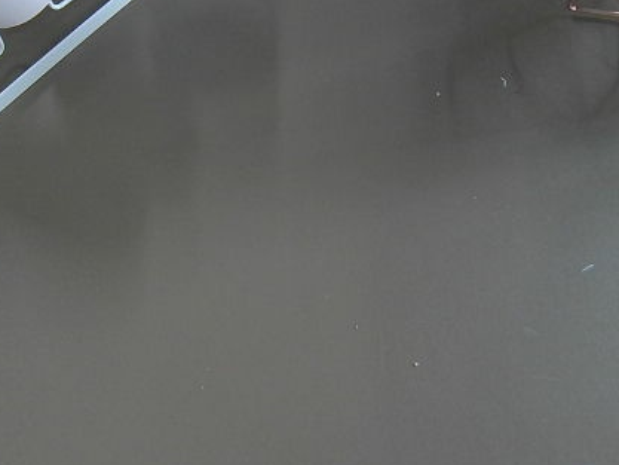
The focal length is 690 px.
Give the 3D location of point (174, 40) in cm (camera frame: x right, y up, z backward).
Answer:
(-9.5, 13.4, -48.2)

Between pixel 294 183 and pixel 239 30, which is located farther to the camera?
pixel 239 30

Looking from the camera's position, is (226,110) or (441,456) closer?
(441,456)

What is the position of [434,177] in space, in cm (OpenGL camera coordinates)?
(8.2, 3.6, -46.2)

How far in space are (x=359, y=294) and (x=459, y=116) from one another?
0.141 metres

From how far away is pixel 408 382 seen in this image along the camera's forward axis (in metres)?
0.423

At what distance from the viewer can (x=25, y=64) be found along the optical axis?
1.540 ft

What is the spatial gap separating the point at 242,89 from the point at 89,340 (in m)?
0.196

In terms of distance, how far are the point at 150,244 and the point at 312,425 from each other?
6.01 inches

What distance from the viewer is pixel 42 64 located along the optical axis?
1.521 feet

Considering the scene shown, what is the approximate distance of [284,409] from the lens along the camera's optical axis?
414 millimetres

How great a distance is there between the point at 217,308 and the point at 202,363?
0.116ft

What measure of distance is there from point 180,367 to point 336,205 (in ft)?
0.471

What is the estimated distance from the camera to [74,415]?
0.406 m

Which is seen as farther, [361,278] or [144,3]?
[144,3]

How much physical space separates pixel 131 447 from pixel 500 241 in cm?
26.4

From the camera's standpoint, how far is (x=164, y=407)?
411mm

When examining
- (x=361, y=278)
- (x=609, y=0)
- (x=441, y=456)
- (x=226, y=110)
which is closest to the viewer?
(x=441, y=456)

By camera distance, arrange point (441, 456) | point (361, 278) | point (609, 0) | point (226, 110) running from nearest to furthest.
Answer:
point (441, 456), point (361, 278), point (226, 110), point (609, 0)

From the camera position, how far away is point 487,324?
43.6cm

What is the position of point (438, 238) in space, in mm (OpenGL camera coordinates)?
(83, -4, -451)

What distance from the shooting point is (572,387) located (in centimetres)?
42.8

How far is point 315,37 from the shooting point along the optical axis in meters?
0.488
